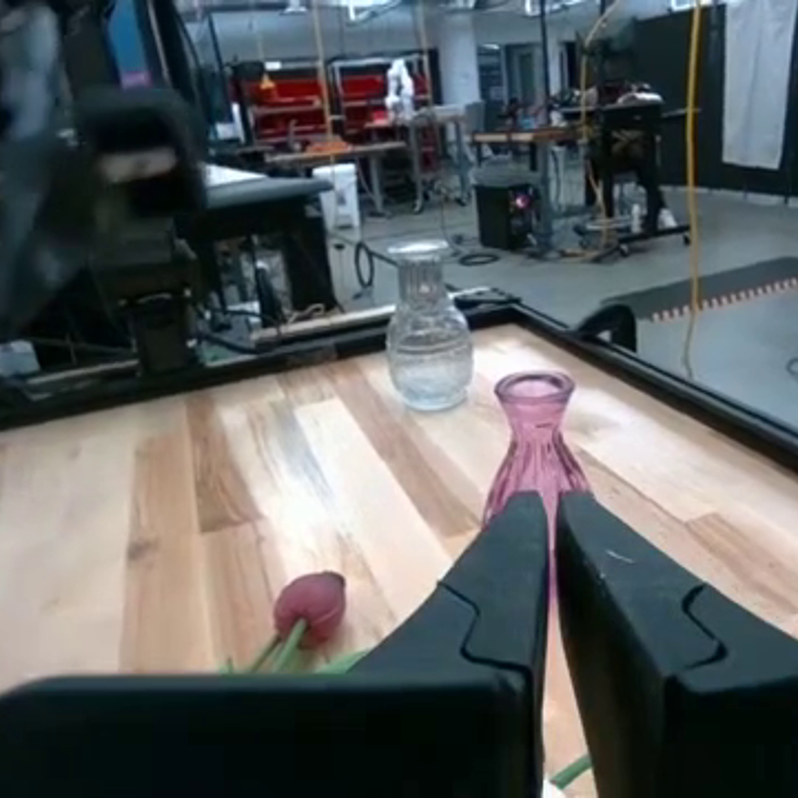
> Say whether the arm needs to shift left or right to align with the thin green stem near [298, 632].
left
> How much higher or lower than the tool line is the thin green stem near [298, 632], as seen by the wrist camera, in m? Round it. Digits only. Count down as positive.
0.17
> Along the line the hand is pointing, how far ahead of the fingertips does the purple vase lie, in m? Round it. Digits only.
0.22
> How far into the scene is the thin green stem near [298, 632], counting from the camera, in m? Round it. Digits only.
0.34
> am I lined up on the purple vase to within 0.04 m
Nope.
